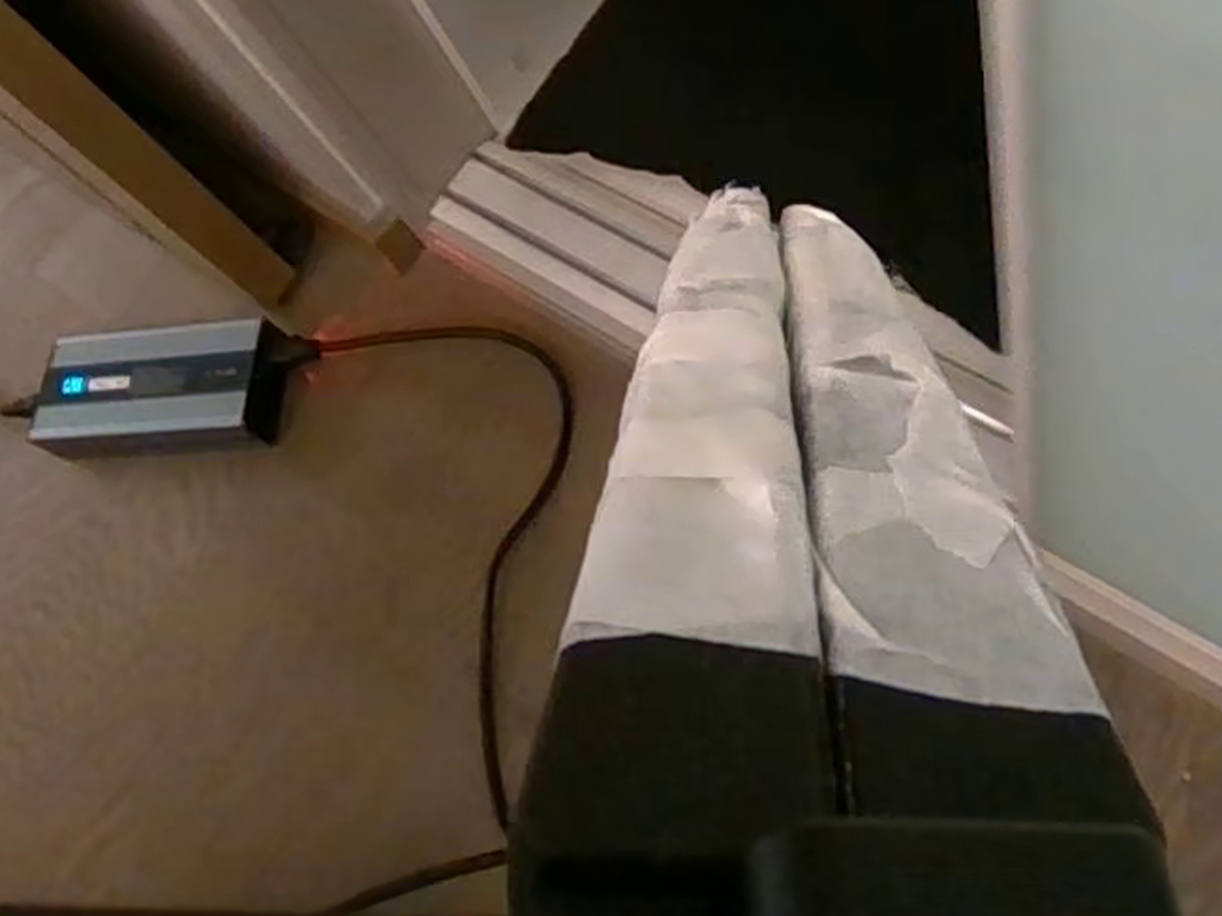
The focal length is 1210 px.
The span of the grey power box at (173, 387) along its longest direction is 23.8 centimeters.
